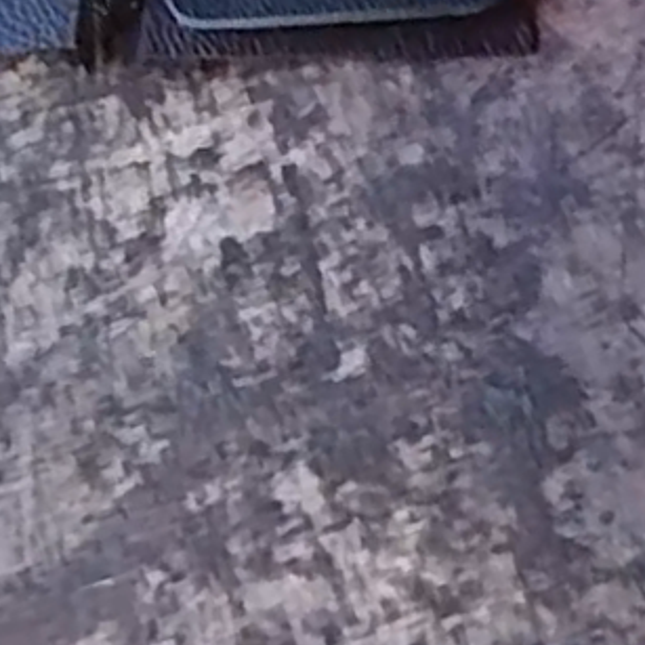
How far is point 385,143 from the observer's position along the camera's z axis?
0.28 meters

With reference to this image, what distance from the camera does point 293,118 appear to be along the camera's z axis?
28.8 centimetres

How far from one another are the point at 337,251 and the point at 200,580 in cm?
7.3

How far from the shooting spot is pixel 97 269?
276 mm

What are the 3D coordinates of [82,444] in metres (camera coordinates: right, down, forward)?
(-0.047, 0.024, 0.261)

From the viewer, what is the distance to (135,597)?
0.812 feet

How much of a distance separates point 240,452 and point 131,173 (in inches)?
2.76

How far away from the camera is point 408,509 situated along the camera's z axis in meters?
0.25

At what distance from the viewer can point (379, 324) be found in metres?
0.27

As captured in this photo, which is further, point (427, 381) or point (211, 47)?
point (211, 47)

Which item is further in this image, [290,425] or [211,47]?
[211,47]

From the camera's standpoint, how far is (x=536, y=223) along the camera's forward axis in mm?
271

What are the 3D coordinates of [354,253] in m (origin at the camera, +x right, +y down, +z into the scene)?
(0.007, -0.015, 0.273)

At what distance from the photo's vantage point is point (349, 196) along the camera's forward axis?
0.914 feet

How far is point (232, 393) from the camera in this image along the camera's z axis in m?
0.26

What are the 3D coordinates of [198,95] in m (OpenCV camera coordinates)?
(-0.028, -0.052, 0.292)

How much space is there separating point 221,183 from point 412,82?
49 millimetres

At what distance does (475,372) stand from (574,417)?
0.02m

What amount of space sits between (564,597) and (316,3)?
141mm

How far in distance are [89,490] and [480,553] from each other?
0.08m
